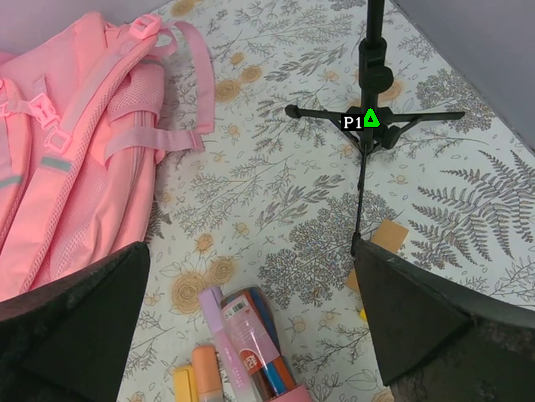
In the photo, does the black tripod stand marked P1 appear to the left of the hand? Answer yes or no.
no
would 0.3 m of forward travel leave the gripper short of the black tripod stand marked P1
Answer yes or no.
no
